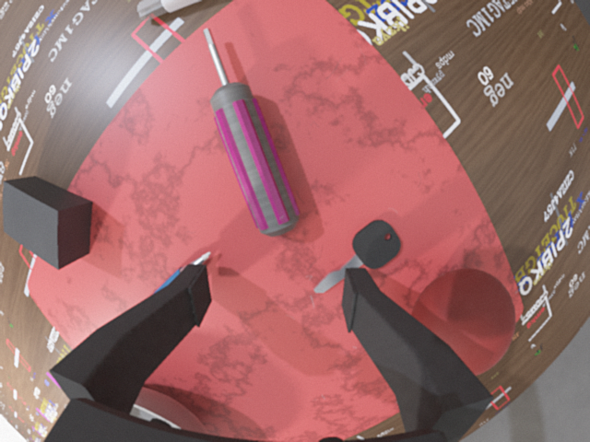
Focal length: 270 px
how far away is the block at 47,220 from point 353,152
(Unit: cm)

16.3 centimetres

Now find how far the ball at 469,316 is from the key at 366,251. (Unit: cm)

5.9 centimetres

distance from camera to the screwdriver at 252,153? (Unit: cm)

10.2 centimetres

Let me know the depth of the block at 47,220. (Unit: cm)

9.8 centimetres

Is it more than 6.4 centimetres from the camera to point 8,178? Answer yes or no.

yes

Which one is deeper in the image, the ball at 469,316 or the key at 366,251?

the key

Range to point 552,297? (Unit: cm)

14.0 centimetres

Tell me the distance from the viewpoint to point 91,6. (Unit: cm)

9.8 centimetres

